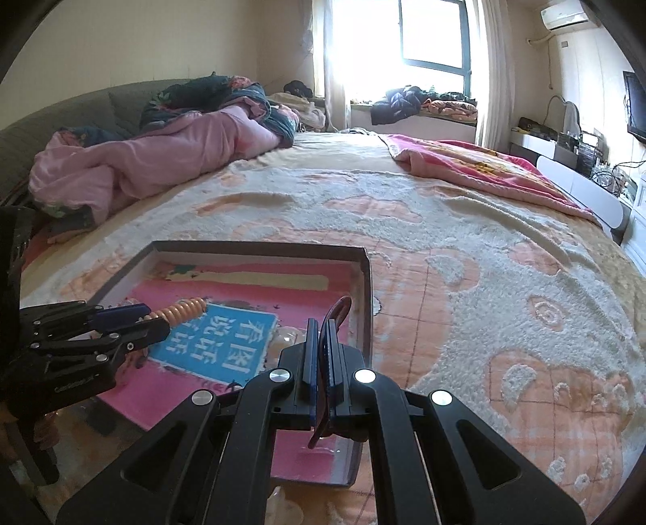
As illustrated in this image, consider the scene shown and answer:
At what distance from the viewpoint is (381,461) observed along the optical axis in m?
0.042

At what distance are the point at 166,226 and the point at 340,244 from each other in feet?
1.144

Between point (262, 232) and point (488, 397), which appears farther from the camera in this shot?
point (262, 232)

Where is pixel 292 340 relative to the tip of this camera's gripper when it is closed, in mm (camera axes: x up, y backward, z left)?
(-26, -71, 24)

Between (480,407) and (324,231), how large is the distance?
30.8 cm

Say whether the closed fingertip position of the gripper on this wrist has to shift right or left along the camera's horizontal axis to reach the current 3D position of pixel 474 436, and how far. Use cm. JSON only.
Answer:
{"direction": "right", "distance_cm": 4.1}

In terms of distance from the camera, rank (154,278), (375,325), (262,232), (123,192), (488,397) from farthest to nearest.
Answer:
(123,192) → (262,232) → (154,278) → (375,325) → (488,397)

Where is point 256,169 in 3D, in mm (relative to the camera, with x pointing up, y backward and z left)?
(302, -719, 200)

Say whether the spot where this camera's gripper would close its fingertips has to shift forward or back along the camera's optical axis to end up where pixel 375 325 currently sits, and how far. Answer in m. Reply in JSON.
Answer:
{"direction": "forward", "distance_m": 0.094}

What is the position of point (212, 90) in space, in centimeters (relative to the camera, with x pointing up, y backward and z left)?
(88.3, -93.4, 54.6)

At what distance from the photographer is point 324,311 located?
237 millimetres

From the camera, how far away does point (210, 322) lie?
8.68 inches

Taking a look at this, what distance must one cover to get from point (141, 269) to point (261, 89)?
1.279 meters

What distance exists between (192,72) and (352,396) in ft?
7.754

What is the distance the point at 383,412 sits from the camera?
5.8 centimetres

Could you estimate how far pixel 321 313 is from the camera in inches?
9.21

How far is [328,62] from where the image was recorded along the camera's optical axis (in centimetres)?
182.9

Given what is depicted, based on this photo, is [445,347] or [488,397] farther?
[445,347]

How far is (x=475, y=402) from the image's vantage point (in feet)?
0.471

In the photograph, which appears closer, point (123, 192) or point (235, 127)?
point (123, 192)

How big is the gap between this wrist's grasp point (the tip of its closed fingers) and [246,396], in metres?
0.069

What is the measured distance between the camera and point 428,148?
3.099 feet

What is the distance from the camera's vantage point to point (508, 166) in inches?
32.69

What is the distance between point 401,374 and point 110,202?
816mm

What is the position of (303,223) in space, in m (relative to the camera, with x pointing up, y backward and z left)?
(0.067, -0.396, 0.028)

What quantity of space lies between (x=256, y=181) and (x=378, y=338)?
20.94 inches

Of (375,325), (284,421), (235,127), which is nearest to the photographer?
(284,421)
